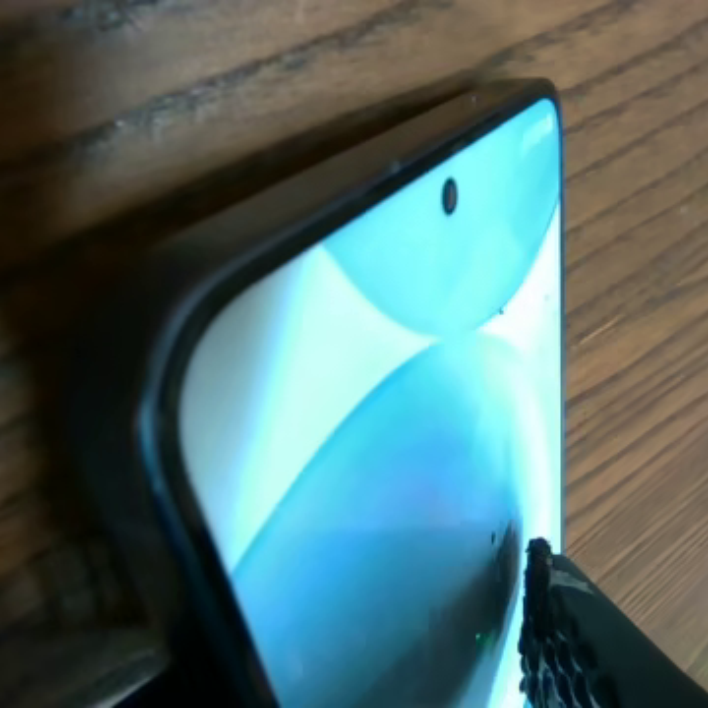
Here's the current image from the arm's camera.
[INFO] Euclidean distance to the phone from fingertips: 2 inches
